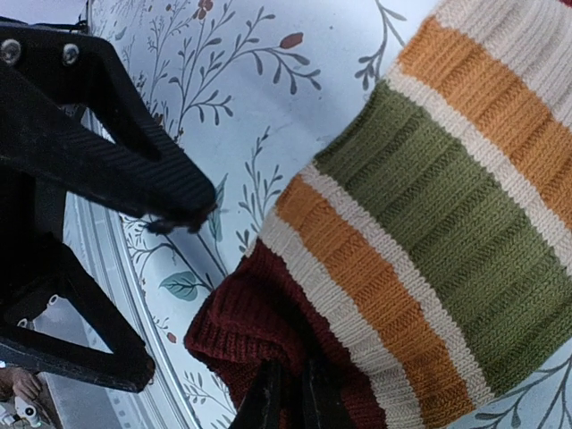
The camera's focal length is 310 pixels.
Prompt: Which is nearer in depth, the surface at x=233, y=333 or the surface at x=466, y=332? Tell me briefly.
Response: The surface at x=466, y=332, it seems.

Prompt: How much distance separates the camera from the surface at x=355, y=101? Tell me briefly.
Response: The depth is 0.096 m.

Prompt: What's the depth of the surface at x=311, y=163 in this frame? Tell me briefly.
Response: The camera is 0.089 m from the surface at x=311, y=163.

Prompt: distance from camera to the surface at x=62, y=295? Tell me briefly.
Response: Approximately 0.106 m.

